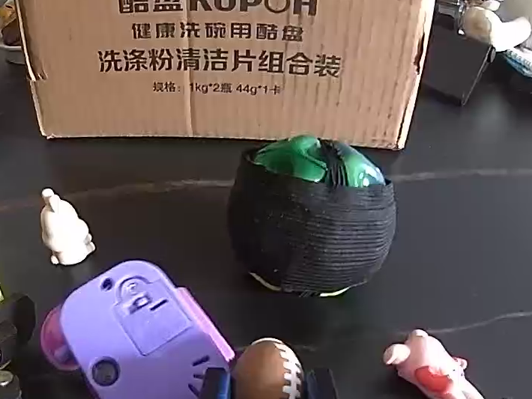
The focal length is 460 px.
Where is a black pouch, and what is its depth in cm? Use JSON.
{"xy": [306, 238], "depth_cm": 14.6}
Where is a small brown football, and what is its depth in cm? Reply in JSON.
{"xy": [269, 376], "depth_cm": 11.4}
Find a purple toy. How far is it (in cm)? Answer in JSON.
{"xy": [135, 332], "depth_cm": 13.2}
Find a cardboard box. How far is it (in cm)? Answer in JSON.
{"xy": [198, 11], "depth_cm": 21.4}
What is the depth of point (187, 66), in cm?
23.8
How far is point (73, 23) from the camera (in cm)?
21.6
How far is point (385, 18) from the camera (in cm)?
21.2
